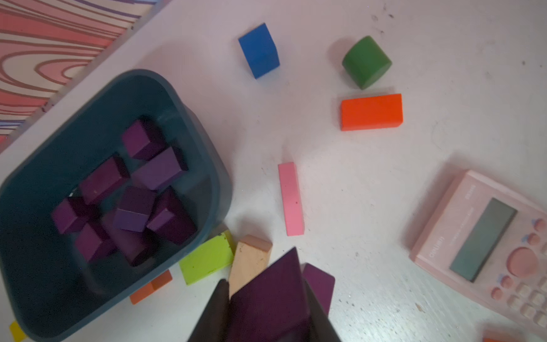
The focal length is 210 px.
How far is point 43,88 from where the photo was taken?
0.294 m

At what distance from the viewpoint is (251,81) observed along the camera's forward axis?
233 mm

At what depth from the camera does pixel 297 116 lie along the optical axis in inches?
8.73

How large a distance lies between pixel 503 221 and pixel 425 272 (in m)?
0.067

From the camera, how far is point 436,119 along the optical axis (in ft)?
0.656

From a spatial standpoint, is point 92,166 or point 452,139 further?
point 92,166

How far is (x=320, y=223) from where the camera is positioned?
8.28 inches

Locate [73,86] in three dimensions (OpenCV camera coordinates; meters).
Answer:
(-0.304, -0.120, 0.299)

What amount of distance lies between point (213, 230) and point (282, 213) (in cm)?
7.9

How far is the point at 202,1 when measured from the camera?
25.3 centimetres

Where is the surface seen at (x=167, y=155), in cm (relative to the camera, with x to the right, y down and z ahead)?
(-11.9, -1.6, 22.6)

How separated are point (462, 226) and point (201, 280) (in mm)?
247

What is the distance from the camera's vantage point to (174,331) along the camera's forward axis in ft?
0.749

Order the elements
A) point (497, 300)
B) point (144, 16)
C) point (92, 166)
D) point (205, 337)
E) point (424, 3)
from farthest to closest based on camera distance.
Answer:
point (144, 16)
point (92, 166)
point (424, 3)
point (497, 300)
point (205, 337)

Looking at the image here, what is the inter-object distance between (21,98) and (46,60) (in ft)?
0.256

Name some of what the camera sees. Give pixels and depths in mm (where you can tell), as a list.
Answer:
- white table (376,195): 204 mm
- storage bin (221,179)
- plain wood bar (250,256): 189 mm

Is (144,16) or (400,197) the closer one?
(400,197)

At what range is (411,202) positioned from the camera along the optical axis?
198 mm
